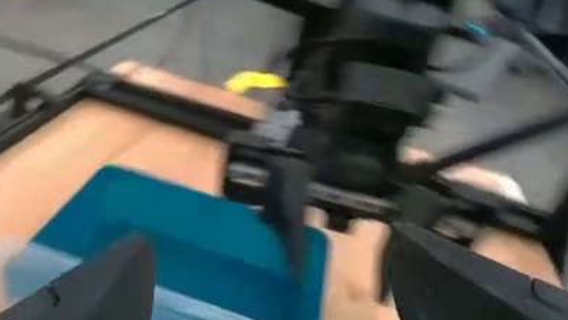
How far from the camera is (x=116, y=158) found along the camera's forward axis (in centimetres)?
60.5

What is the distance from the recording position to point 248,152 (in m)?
0.33

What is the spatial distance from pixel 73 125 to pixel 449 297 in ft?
2.14

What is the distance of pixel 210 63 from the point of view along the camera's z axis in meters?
3.04

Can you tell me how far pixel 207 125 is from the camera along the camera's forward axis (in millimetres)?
709

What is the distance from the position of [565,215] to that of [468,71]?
50.0 centimetres

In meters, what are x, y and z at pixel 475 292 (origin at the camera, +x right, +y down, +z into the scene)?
(0.030, 0.021, 0.077)

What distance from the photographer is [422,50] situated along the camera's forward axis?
1.038 ft

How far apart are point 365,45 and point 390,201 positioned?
0.350 feet

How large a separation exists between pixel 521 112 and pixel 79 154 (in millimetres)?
3472

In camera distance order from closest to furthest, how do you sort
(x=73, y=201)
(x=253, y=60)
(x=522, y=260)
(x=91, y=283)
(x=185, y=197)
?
1. (x=91, y=283)
2. (x=73, y=201)
3. (x=185, y=197)
4. (x=522, y=260)
5. (x=253, y=60)

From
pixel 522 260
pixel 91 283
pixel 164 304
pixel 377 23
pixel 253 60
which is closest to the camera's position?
pixel 91 283

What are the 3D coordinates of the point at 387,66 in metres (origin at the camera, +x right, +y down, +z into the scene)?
(0.069, -0.064, 0.328)

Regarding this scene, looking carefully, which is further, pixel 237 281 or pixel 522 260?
pixel 522 260

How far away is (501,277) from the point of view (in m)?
0.08

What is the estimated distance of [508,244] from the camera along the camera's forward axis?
2.195 feet

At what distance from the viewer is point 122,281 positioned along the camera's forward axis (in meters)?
0.08

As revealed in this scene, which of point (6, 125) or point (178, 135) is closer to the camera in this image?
point (6, 125)

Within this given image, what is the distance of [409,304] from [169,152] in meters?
0.58

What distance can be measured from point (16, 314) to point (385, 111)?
264 millimetres

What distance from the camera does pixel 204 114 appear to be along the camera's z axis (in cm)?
73.9

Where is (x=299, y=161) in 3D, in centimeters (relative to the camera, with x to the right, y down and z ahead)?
(0.8, 0.1, 30.6)

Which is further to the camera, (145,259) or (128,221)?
(128,221)
